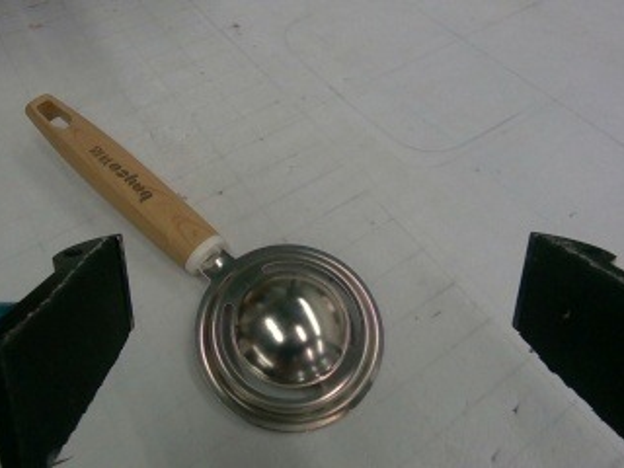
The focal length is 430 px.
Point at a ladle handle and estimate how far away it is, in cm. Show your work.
Position in the image: (119, 178)
Edge pixels: (106, 196), (137, 162)
Size in the image = sqrt((137 - 106)^2 + (196 - 162)^2) = 46 px
Physical size: about 2.0 cm
Depth = focal length * physical size / size in the image = 430 * 2.0 / 46 = 18.7 cm
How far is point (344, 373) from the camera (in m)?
0.156
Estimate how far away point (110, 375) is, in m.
0.160
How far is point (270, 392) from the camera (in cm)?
15.1
